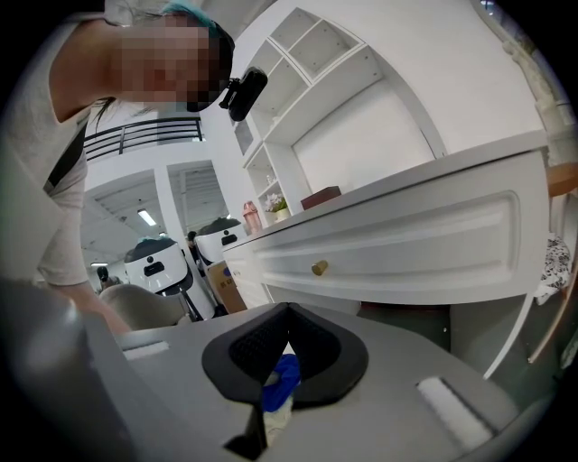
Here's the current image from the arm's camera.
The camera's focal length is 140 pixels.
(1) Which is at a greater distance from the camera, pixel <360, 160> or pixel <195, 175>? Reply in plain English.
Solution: That's pixel <195, 175>.
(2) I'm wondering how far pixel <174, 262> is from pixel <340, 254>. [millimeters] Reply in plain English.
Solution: The distance is about 1310mm.
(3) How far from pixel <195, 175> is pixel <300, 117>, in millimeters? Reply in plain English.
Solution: It's about 2870mm.
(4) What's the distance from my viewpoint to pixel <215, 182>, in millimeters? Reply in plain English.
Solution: I'd say 3208mm.
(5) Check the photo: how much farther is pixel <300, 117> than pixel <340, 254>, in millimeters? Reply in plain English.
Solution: Estimated 417mm.
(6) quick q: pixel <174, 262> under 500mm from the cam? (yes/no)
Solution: No
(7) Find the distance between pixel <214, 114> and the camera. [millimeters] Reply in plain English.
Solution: 1574mm, roughly.
